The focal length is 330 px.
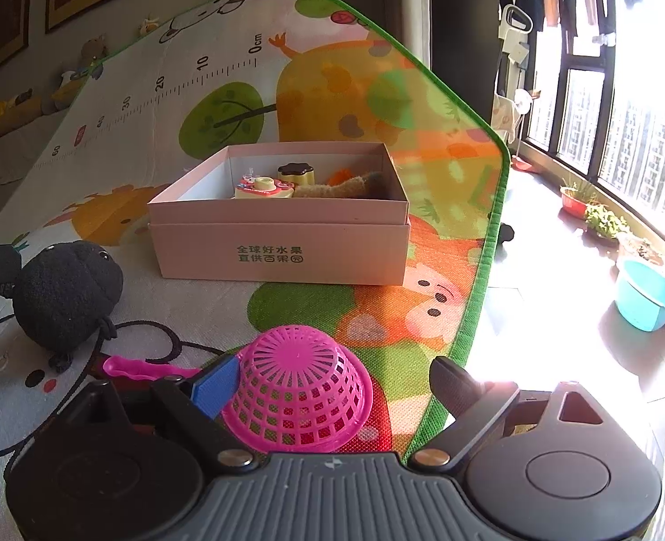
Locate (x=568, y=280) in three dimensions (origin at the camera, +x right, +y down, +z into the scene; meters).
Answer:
(1.075, 0.038, 1.245)

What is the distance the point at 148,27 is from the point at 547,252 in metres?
2.12

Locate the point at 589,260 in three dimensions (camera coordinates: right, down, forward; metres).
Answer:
(1.365, -0.062, 1.389)

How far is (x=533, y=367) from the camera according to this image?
855 millimetres

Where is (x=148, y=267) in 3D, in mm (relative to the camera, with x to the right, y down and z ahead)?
(-169, -3, 273)

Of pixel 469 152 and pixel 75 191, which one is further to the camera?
pixel 75 191

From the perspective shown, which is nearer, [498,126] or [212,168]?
[212,168]

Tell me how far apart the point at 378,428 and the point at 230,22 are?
670 millimetres

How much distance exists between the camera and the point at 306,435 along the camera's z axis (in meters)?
0.12

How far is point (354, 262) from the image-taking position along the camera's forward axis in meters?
0.24

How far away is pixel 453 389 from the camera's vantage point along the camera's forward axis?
10.2 cm

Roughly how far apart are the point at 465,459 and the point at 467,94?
1.10 meters

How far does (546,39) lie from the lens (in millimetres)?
2111

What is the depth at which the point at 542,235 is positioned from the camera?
5.224 feet

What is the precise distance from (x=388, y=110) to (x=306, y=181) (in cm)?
18.7

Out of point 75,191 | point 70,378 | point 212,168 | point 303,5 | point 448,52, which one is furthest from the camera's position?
point 448,52

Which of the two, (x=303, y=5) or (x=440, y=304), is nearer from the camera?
(x=440, y=304)

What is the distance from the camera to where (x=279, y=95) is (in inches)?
17.76

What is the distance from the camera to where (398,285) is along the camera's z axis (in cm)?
24.8

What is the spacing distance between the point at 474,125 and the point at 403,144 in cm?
11.2

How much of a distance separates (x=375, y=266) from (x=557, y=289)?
1.33 meters

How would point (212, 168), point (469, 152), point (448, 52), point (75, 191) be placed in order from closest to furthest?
point (212, 168)
point (469, 152)
point (75, 191)
point (448, 52)

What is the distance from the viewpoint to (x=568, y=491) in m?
0.04
